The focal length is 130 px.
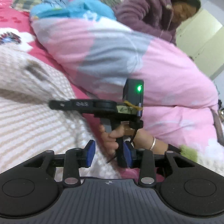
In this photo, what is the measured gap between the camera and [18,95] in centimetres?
19.9

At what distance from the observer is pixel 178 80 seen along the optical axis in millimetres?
313

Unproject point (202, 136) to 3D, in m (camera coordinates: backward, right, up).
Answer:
(-0.313, 0.274, -0.075)

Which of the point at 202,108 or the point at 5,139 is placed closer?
the point at 5,139

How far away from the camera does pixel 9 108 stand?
0.17 meters

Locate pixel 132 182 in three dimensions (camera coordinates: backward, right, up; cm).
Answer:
(-6.0, 1.1, -3.8)

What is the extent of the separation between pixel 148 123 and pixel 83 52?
28.6 cm

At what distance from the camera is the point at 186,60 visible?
310mm

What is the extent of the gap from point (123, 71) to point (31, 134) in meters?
0.27

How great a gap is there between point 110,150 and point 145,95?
0.18 m

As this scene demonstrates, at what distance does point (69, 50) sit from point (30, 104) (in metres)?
0.23

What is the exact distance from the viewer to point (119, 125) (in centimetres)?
26.1

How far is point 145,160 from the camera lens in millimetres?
84

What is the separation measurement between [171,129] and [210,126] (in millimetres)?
146

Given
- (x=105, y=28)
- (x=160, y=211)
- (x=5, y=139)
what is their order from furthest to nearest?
(x=105, y=28)
(x=5, y=139)
(x=160, y=211)

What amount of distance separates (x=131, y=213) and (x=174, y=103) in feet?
1.17

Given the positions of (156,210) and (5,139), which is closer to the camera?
(156,210)

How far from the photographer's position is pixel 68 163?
7.7 centimetres

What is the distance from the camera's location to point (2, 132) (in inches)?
5.65

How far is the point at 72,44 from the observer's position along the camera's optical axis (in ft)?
1.11

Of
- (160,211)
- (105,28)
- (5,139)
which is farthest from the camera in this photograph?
(105,28)

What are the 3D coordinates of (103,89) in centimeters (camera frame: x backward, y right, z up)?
(-39.2, -2.5, 7.0)

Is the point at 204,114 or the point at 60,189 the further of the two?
the point at 204,114
